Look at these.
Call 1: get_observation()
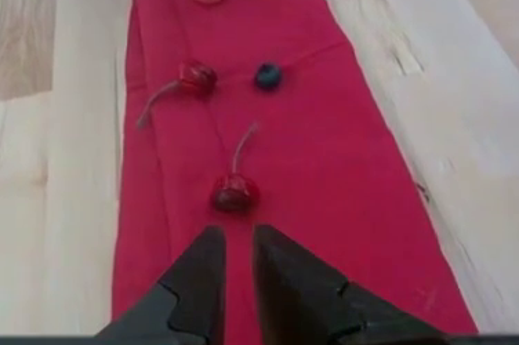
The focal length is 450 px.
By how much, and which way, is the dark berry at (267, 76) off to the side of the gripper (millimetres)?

It's 29 mm right.

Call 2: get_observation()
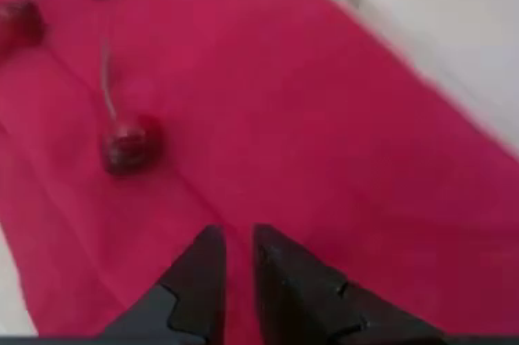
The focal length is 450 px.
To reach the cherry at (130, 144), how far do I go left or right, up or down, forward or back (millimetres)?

Approximately 31 mm left, 12 mm up and 38 mm forward.

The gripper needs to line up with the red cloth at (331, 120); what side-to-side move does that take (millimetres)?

30 mm right.

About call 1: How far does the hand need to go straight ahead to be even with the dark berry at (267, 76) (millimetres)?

It's 153 mm.

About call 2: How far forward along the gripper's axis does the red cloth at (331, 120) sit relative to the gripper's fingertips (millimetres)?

Around 33 mm to go.

